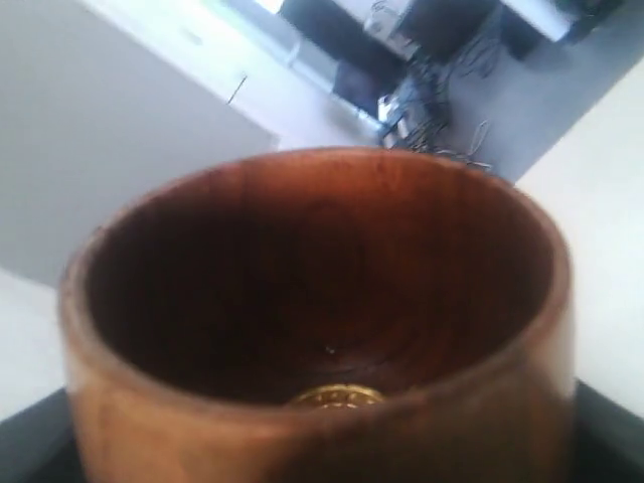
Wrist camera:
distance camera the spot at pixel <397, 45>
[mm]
3398 millimetres or so.

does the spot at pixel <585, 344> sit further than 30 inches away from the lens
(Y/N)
N.

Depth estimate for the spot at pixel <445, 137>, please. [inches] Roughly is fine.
It's 122 inches away.

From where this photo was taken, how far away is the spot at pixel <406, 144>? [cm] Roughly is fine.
317 centimetres from the camera.

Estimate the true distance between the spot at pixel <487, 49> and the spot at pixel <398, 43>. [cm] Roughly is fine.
About 64 centimetres.

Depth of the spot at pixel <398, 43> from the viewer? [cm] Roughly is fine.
Maybe 338 centimetres.

